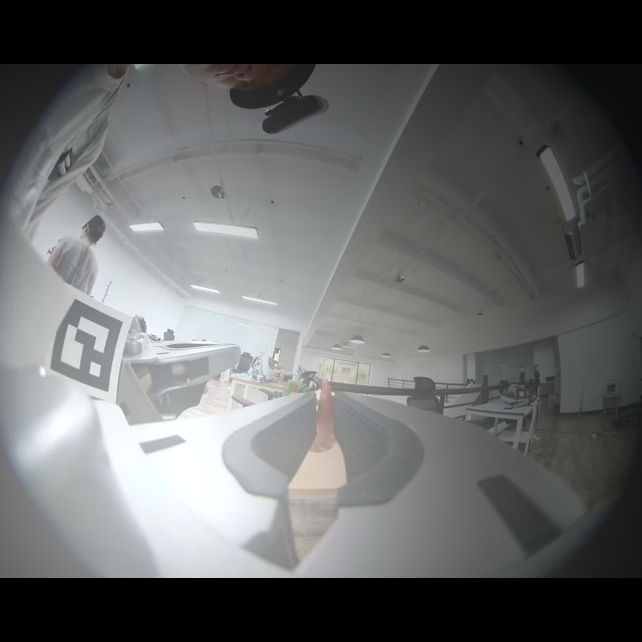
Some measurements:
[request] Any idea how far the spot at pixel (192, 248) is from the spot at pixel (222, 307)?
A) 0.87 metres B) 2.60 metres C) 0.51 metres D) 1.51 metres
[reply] B) 2.60 metres
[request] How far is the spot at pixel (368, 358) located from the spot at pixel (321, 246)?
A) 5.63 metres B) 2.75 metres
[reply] A) 5.63 metres
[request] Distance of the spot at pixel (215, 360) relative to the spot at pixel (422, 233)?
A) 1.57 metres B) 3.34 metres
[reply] B) 3.34 metres
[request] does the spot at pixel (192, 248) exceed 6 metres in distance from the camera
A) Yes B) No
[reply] B) No
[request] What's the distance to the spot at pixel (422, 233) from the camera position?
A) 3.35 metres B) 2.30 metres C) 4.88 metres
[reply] B) 2.30 metres
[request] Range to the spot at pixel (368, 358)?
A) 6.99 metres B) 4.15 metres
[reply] A) 6.99 metres
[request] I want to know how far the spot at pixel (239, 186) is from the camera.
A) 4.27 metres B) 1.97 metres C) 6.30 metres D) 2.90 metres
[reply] B) 1.97 metres
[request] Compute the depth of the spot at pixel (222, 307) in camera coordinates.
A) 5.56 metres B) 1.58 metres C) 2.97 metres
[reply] A) 5.56 metres
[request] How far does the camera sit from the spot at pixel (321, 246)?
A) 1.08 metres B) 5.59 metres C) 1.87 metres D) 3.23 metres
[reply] D) 3.23 metres
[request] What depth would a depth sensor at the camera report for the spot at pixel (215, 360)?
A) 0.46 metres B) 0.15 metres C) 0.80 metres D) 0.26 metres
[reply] B) 0.15 metres
